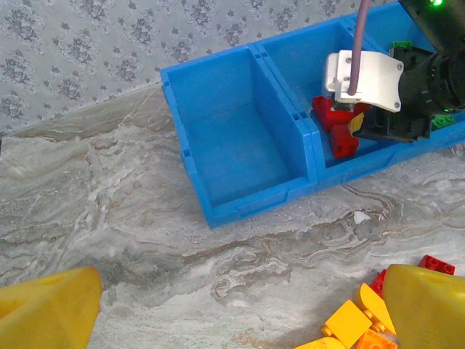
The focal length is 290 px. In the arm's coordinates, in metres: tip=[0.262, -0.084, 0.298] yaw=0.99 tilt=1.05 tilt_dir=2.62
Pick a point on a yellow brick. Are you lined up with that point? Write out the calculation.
Yellow brick: at (347, 323)
Where the gripper would land if lowered straight down: (265, 344)
Gap right in the image ≈ 0.089 m
Gap up in the image ≈ 0.017 m
Image right, in the arm's axes = (cos(yaw), sin(yaw)) = (cos(0.99), sin(0.99)) = (0.549, 0.836)
Image up, in the arm's axes = (-sin(yaw), cos(yaw)) = (-0.836, 0.549)
Move = gap right × image right + gap up × image up = 0.089 × (0.549, 0.836) + 0.017 × (-0.836, 0.549) = (0.035, 0.084) m
Goal = tip + move = (0.262, -0.084) + (0.035, 0.084) = (0.297, 0.000) m
Length of the move = √(0.035² + 0.084²) = 0.091 m
Lined up (within 0.02 m)? 0.091 ≥ 0.02, so no
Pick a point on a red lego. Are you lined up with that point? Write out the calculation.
Red lego: at (344, 145)
Where the gripper would land if lowered straight down: (265, 344)
Gap right in the image ≈ 0.132 m
Gap up in the image ≈ 0.253 m
Image right, in the arm's axes = (cos(yaw), sin(yaw)) = (cos(0.99), sin(0.99)) = (0.549, 0.836)
Image up, in the arm's axes = (-sin(yaw), cos(yaw)) = (-0.836, 0.549)
Move = gap right × image right + gap up × image up = 0.132 × (0.549, 0.836) + 0.253 × (-0.836, 0.549) = (-0.139, 0.249) m
Goal = tip + move = (0.262, -0.084) + (-0.139, 0.249) = (0.123, 0.165) m
Length of the move = √((-0.139)² + 0.249²) = 0.285 m
Lined up (within 0.02 m)? 0.285 ≥ 0.02, so no
